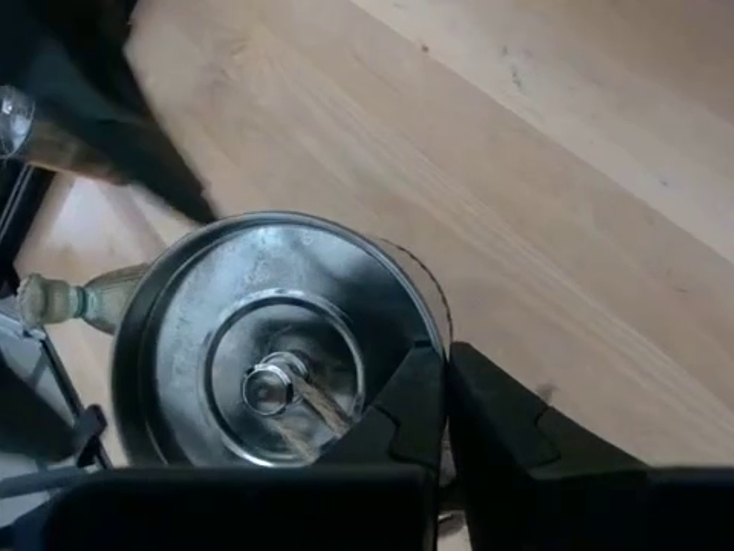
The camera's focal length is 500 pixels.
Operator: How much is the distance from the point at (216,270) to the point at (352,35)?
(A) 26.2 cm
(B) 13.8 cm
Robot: A
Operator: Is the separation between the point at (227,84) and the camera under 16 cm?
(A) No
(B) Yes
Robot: A
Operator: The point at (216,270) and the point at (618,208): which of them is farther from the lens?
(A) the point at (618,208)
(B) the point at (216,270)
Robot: A
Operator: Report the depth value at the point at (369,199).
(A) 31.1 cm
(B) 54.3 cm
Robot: A
